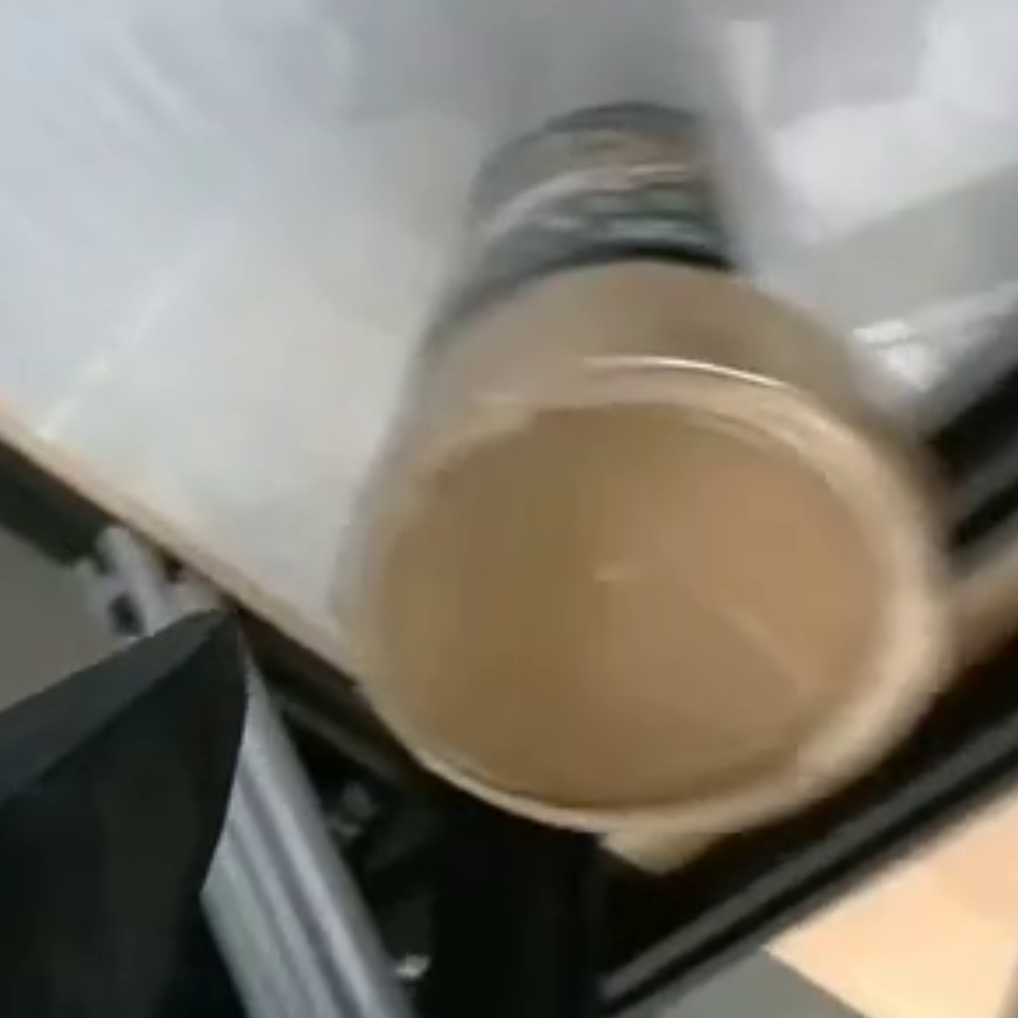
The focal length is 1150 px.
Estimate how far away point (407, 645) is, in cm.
11.7
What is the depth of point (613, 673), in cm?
12.6
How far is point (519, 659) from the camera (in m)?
0.12
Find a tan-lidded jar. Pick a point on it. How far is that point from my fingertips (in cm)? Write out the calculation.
Where the fingertips would meet: pixel (675, 675), depth ~ 10.9 cm
Tan-lidded jar: pixel (645, 568), depth ~ 11.9 cm
Forward = object depth - fingertip depth = 11.9 - 10.9 = 1.0 cm
Right of the fingertips ~ -0.2 cm
Down from the fingertips ~ -0.9 cm
Distance = sqrt(forward**2 + right**2 + down**2) = sqrt(1.0**2 + (-0.2)**2 + (-0.9)**2) = 1.4 cm
